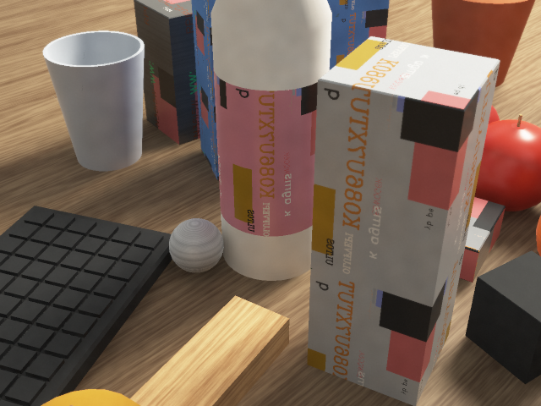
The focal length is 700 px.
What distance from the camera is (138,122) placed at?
634 mm

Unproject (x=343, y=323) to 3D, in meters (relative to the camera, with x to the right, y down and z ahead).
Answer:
(0.043, 0.070, 0.406)

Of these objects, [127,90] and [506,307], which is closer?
[506,307]

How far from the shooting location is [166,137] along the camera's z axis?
0.695 meters

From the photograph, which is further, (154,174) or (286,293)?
(154,174)

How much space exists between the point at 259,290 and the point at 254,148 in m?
0.110

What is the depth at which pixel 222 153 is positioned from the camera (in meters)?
0.474

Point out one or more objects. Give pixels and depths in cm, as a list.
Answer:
- box (393, 208): 34.9 cm
- ball (196, 245): 49.3 cm
- cup (100, 96): 59.1 cm
- cube (529, 315): 40.5 cm

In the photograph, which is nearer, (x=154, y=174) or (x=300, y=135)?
(x=300, y=135)

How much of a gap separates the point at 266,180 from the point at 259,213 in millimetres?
27

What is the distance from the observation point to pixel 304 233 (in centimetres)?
49.6

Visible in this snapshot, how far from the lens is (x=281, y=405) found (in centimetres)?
41.4

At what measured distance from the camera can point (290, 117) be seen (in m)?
0.439

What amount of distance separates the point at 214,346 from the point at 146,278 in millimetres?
93

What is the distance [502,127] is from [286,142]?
20.9 centimetres

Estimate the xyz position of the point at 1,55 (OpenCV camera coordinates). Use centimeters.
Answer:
(-33.4, -18.3, 87.6)

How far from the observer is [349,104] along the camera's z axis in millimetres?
332

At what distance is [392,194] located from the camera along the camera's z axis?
34.5cm
